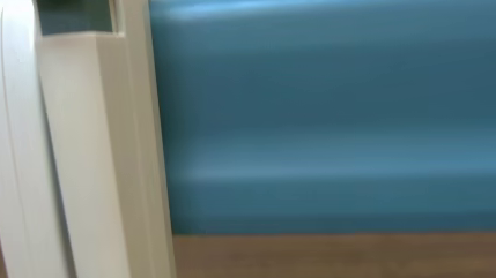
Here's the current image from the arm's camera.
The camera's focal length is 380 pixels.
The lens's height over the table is 28.2cm.
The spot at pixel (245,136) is 22.8cm above the table.
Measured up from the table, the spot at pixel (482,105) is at 23.6cm.
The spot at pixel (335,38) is 25.7cm above the table.
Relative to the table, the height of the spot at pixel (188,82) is 24.7cm.
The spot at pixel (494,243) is 0.0cm above the table.
